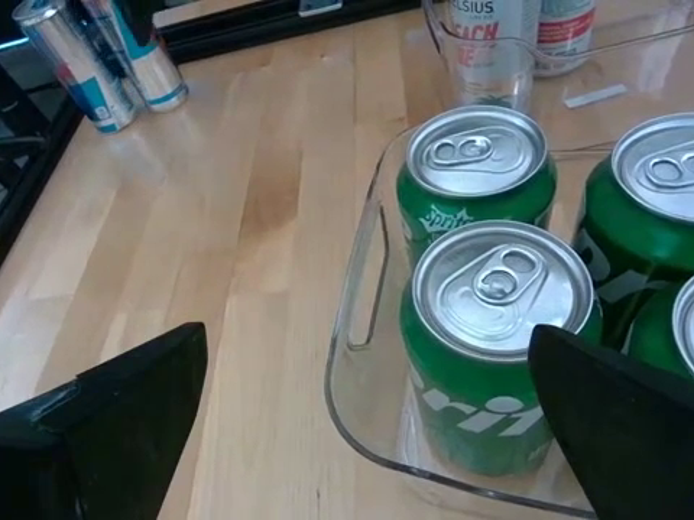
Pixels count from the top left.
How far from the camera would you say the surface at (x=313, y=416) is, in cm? 27
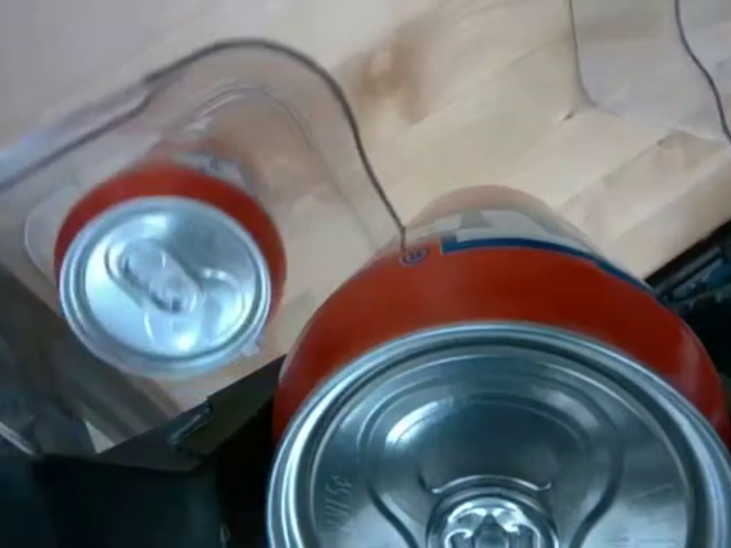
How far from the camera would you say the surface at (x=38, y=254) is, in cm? 25
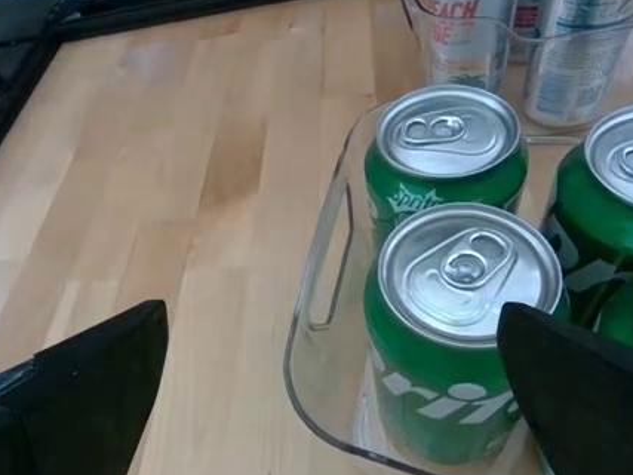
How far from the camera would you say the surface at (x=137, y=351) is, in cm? 9
